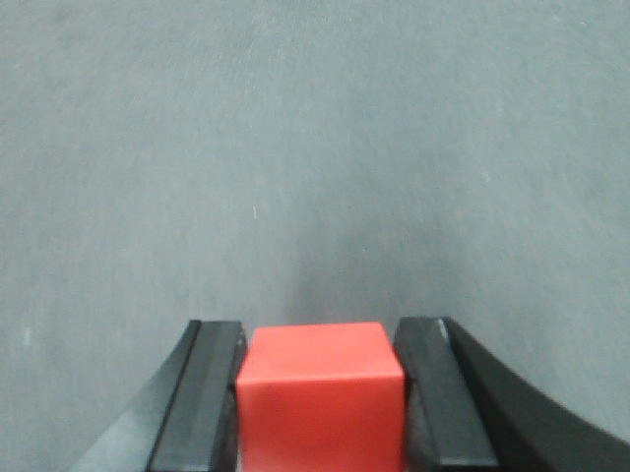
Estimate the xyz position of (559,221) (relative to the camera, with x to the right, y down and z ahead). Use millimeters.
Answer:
(143, 1, 285)

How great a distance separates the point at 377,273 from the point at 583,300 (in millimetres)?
112

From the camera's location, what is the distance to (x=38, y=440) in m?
0.25

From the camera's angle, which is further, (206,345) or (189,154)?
(189,154)

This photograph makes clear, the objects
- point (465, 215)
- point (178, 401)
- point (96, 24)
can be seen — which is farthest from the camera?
point (96, 24)

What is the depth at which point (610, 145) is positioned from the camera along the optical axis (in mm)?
304

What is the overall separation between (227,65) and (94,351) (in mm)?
201

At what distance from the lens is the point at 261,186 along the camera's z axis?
300 mm

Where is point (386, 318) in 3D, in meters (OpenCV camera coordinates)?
(0.039, 0.054, 0.267)

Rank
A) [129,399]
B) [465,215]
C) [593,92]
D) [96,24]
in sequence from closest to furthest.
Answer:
[129,399]
[465,215]
[593,92]
[96,24]

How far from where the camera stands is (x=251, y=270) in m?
0.28

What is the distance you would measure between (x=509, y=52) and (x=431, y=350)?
0.970 feet

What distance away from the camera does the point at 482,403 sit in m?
0.08

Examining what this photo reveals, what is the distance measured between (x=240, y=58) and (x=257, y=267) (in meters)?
0.15

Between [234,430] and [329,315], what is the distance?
0.587 ft

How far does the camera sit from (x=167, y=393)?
3.37 inches

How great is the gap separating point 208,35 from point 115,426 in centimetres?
31.7

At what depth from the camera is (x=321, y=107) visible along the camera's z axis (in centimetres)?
32.1

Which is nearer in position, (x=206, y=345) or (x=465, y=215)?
(x=206, y=345)

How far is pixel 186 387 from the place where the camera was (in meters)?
0.09

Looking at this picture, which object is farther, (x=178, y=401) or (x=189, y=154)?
(x=189, y=154)

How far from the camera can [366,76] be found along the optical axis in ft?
1.08

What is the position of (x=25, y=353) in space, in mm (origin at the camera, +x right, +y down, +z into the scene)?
(-156, 72, 264)
